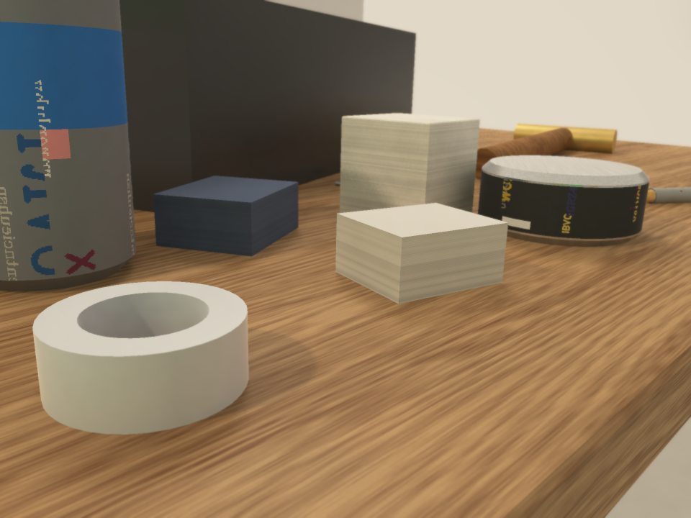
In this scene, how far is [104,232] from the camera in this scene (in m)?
0.24

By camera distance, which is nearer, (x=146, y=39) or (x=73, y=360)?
(x=73, y=360)

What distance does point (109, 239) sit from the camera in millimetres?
238

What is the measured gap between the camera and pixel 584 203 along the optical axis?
303mm

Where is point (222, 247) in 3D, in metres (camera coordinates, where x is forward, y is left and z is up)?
(0.284, 0.055, 0.005)

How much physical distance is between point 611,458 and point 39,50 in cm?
20.7

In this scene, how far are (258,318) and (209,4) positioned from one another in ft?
0.67

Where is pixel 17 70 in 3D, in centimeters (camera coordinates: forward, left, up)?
(20.5, 10.5, 6.1)

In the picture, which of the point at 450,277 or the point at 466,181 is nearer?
the point at 450,277

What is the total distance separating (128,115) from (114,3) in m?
0.13

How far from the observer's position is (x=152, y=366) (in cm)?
13.9

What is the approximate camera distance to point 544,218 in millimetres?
310

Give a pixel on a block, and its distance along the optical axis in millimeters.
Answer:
[407, 161], 332 millimeters

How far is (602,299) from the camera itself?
239mm

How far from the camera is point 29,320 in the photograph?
0.20 m

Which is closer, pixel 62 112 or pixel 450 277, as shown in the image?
pixel 62 112

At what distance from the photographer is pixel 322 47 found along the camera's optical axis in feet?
1.53

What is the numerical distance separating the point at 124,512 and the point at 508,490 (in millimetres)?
74
